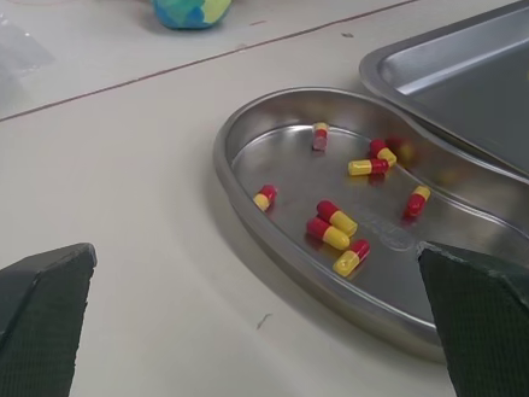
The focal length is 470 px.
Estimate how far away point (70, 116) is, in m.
0.278
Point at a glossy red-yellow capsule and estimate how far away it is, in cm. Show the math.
Position in the image: (330, 214)
Endpoints: (318, 205), (355, 230)
Span in pixels = sqrt((355 - 318)^2 + (230 - 205)^2) = 45 px
Real span ≈ 2.1 cm
Depth = focal length * real span / span in pixels = 470 * 2.1 / 45 = 21.9 cm
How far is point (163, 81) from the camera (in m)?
0.311
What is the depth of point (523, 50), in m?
0.363
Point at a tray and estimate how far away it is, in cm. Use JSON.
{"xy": [486, 209], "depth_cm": 22.1}
